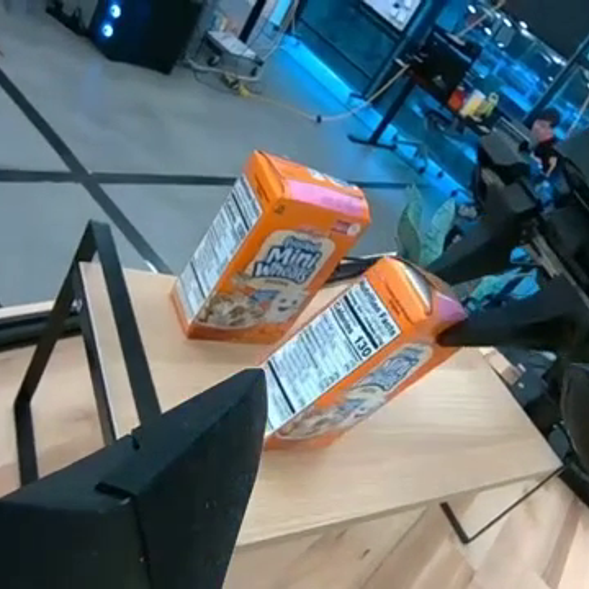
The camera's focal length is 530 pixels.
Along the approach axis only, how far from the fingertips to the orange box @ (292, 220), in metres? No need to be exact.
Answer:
0.20 metres.
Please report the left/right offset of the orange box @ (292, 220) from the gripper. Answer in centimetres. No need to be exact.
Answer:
Left: 5 centimetres.
